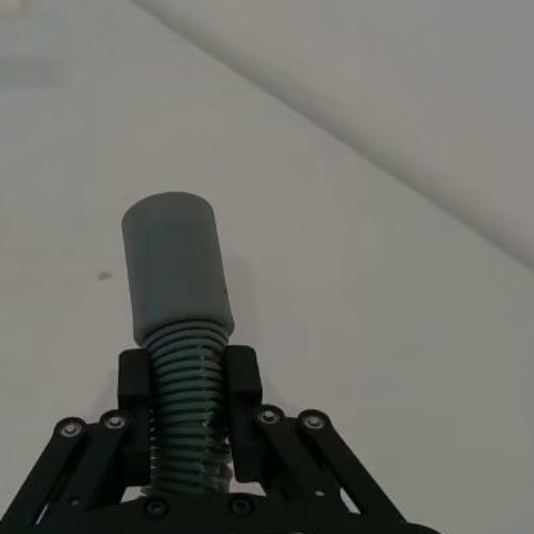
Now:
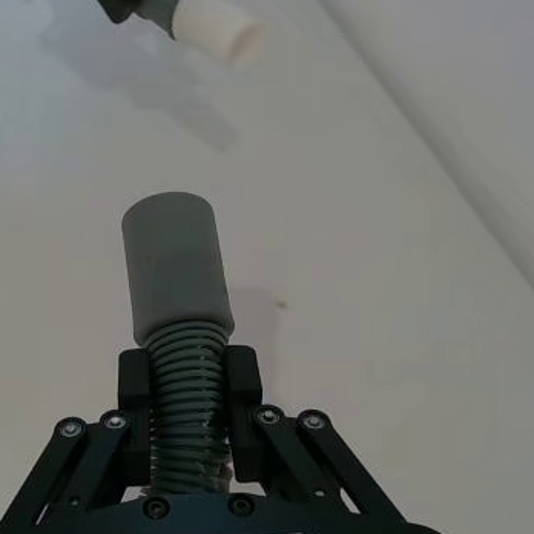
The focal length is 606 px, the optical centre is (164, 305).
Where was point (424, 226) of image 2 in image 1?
[219, 131]
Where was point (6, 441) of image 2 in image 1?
out of view
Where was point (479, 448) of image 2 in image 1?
[350, 341]
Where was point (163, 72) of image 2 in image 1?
out of view
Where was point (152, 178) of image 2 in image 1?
out of view
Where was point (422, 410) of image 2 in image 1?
[279, 326]
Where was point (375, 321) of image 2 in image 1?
hidden
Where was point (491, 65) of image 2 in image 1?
out of view
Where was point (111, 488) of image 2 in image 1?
on the gripper
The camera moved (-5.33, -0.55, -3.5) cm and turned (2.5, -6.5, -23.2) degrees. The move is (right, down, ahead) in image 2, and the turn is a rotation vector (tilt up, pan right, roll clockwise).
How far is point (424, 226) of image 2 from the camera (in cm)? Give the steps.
Same point in image 1: (219, 131)
Lens distortion: small
With the camera's turn undone = (219, 131) rotated by (-2.5, 6.5, 23.2) degrees = (347, 205)
Parallax in x = 347 - 424 = -77 px
Pixels from centre = 347 - 164 = 183 px
Depth = (focal length * move right - pixels from centre * move ahead) / parallax = (606 * (-5.33) - 183 * (-3.5)) / (-77) = (-3229.98 - (-640.5)) / (-77) = -2589.48 / (-77) = 33.6 cm
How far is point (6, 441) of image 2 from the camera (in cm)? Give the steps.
Same point in image 1: out of view, so can't triangulate
Depth ≈ 24.5 cm
